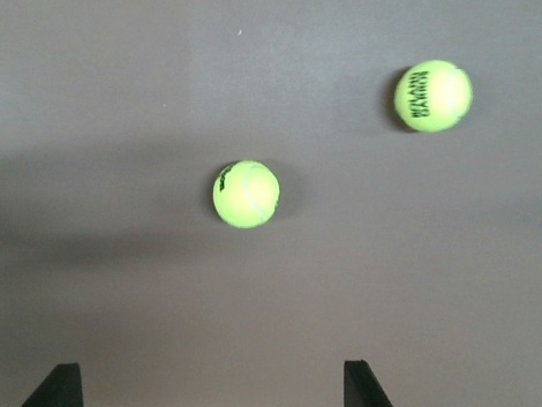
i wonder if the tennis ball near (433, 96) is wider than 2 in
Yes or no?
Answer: Yes.
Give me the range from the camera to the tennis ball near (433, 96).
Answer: 0.413 m or so.
